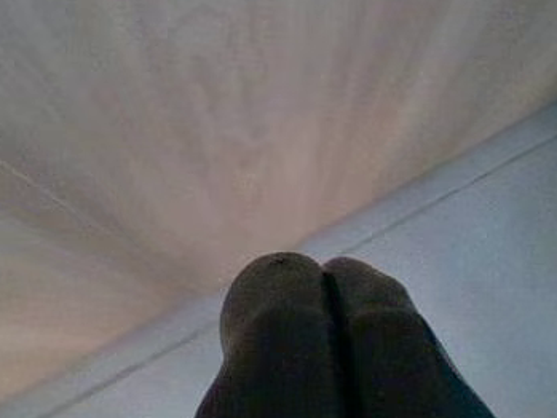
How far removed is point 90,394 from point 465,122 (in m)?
0.46

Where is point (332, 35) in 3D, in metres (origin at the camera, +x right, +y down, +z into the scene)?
(0.021, -0.065, 0.245)

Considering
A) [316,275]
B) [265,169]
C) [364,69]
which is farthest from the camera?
[265,169]

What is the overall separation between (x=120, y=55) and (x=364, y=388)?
14.4cm

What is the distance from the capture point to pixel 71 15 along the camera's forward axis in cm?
15.4

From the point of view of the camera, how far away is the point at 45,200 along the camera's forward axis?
25.4 centimetres

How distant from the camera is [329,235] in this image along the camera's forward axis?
673mm

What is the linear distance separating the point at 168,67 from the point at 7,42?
0.197 ft

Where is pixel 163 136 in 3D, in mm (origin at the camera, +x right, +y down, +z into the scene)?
(-46, -29, 254)

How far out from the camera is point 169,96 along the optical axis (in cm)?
22.3

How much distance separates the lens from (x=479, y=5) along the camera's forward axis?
29.2 cm

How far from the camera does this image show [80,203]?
0.908 ft

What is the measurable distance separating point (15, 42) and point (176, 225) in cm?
24.4

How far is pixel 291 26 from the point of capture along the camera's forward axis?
0.22m

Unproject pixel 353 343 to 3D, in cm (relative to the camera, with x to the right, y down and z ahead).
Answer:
(0.8, 1.5, 7.0)

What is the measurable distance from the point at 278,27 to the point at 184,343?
0.50 meters

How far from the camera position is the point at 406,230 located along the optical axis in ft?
2.22

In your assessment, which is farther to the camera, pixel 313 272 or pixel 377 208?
pixel 377 208

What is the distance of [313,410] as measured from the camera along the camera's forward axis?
0.06 meters

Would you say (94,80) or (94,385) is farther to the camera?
(94,385)

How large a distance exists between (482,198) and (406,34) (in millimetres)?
441

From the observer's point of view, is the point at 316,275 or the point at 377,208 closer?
the point at 316,275

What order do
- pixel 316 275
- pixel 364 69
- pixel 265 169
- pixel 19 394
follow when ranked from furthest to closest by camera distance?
pixel 19 394 > pixel 265 169 > pixel 364 69 > pixel 316 275
